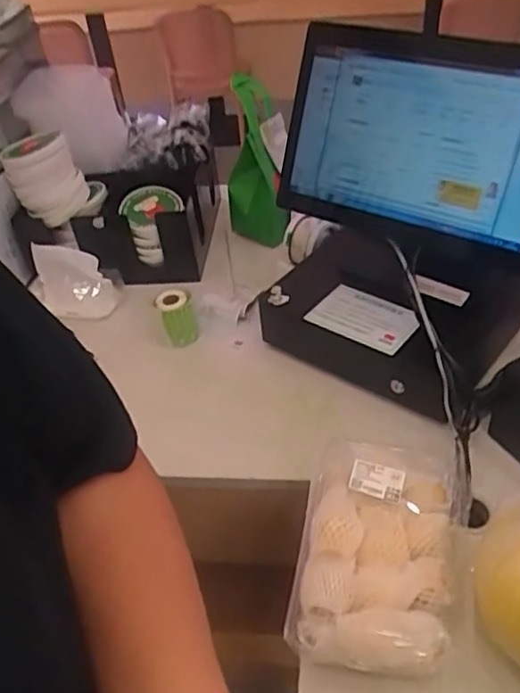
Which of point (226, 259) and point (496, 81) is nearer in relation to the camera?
point (496, 81)

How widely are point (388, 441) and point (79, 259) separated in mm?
546

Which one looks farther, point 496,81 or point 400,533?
point 400,533

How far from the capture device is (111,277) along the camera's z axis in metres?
1.009

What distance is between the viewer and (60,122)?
3.159ft

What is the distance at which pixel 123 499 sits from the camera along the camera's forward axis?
1.214 ft

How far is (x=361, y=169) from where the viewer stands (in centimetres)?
75.9

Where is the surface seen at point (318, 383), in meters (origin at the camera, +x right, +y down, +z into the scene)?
(0.083, 0.053, 0.894)

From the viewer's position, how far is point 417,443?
2.547 feet

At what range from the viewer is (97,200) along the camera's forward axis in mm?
989

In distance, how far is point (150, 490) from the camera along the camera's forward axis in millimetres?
381

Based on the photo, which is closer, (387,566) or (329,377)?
(387,566)

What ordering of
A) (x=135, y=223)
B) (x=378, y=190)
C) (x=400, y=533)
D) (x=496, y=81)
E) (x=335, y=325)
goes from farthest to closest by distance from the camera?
(x=135, y=223) > (x=335, y=325) > (x=378, y=190) > (x=400, y=533) > (x=496, y=81)

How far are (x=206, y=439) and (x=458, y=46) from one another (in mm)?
546

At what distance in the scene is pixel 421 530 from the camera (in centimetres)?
68.3

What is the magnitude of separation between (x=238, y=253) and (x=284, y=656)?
73.5 cm

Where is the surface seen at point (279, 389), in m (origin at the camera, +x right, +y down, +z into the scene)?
(0.028, 0.060, 0.887)

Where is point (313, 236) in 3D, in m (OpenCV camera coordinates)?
(0.081, -0.165, 0.955)

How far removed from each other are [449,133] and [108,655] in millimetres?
589

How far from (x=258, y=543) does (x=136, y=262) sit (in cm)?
47.3

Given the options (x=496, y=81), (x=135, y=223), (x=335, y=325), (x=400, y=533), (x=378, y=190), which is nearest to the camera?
(x=496, y=81)

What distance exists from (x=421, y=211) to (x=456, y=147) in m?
0.093

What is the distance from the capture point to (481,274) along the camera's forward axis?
0.788m
